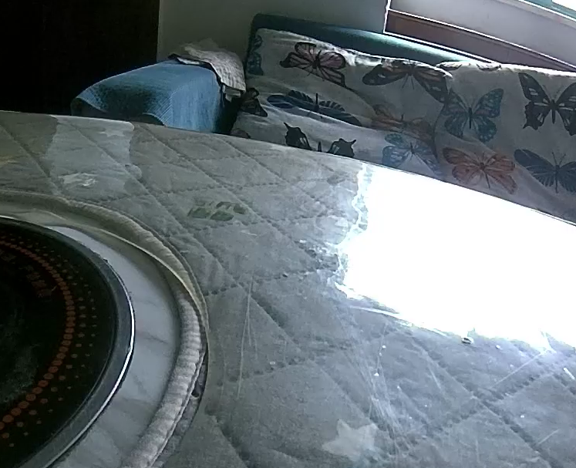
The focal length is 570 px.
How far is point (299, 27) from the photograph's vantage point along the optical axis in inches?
72.29

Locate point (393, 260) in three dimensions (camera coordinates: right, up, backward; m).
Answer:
(0.059, -0.013, -0.317)

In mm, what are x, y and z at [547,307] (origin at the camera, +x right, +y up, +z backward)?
(150, -34, -307)

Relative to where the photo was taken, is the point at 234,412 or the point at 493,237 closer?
the point at 234,412

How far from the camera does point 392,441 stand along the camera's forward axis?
0.19m

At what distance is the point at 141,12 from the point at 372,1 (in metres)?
0.84

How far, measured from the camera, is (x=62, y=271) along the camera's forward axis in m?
0.26

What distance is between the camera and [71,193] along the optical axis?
33.9cm

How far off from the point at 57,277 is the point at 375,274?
0.522 ft

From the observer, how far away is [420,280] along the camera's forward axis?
302 millimetres

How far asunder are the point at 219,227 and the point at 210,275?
2.14 inches

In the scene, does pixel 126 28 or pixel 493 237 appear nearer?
pixel 493 237

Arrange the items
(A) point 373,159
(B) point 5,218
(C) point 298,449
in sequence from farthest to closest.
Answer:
(A) point 373,159 > (B) point 5,218 > (C) point 298,449

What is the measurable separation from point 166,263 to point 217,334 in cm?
6.2

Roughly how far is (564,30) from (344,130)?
4.486ft

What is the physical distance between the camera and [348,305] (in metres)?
0.26

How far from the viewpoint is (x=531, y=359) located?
0.25 metres

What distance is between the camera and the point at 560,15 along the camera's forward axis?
2167mm

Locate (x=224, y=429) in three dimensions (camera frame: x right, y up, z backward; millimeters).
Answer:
(-20, -63, -177)

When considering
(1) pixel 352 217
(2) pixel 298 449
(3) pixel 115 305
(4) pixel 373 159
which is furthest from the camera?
(4) pixel 373 159

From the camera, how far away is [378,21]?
1861 mm

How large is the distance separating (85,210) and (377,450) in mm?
217

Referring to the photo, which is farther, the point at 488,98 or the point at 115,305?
the point at 488,98
